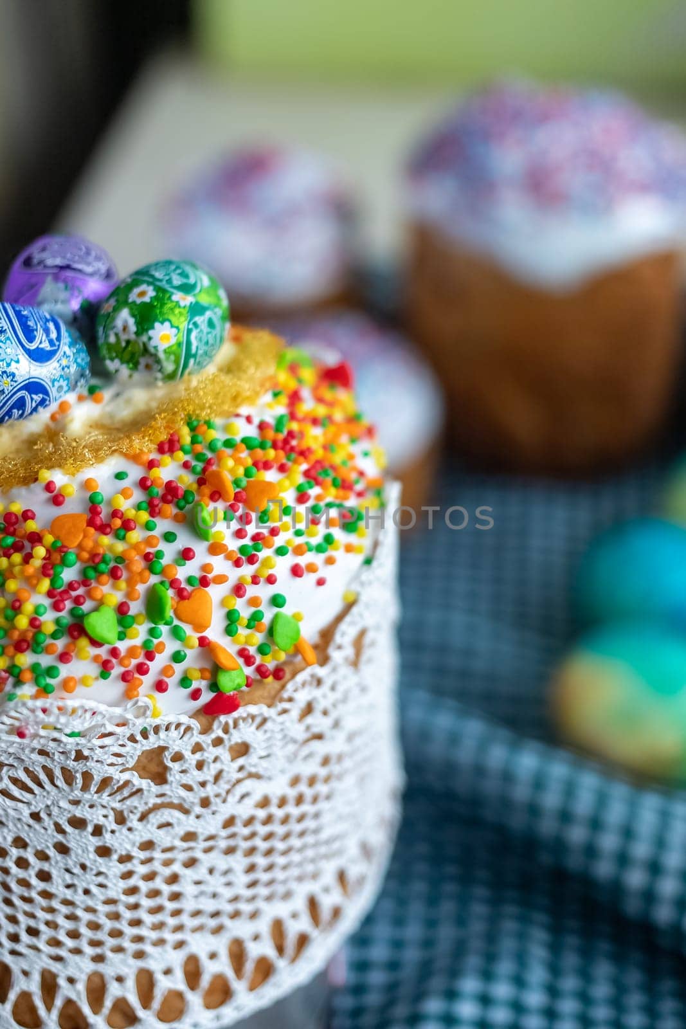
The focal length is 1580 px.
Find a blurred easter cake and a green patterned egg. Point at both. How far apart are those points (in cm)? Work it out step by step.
Blurred easter cake: at (267, 229), depth: about 63.5 cm
Green patterned egg: at (162, 320), depth: about 38.5 cm
Offset in the image plane: about 6.9 cm
Depth offset = 63.5 - 38.5 = 25.0 cm
Straight-line distance = sqrt(offset in the image plane^2 + depth offset^2) = sqrt(6.9^2 + 25.0^2) = 25.9 cm
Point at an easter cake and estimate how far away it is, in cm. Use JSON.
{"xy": [382, 389], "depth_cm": 59.4}
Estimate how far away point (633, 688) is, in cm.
50.6
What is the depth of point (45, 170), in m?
0.866
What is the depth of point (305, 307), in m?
0.651
